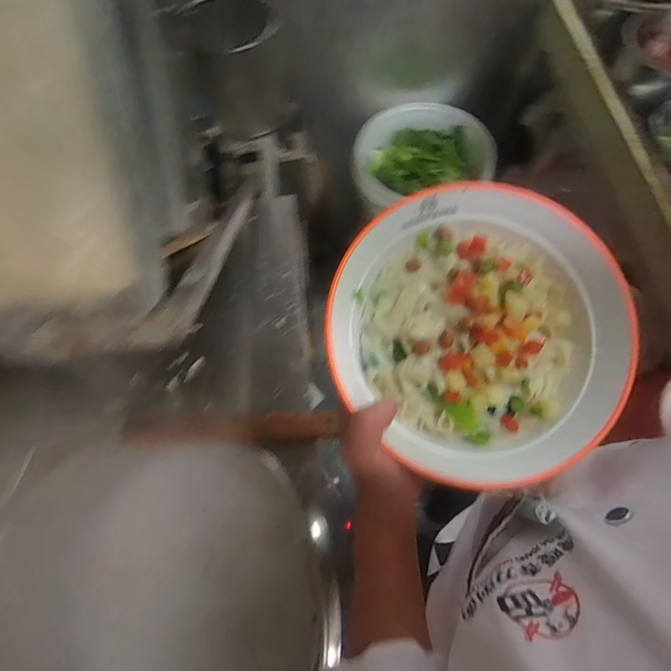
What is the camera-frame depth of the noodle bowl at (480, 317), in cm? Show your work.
Opposite edges: (324, 335), (638, 335)
Physical size parallel to the image plane ~ 25.7 cm
Apparent size = 638 - 324 = 314 px
Focal length ~ 380 px
Depth = focal length * physical size / apparent size = 380 * 25.7 / 314 = 31.1 cm
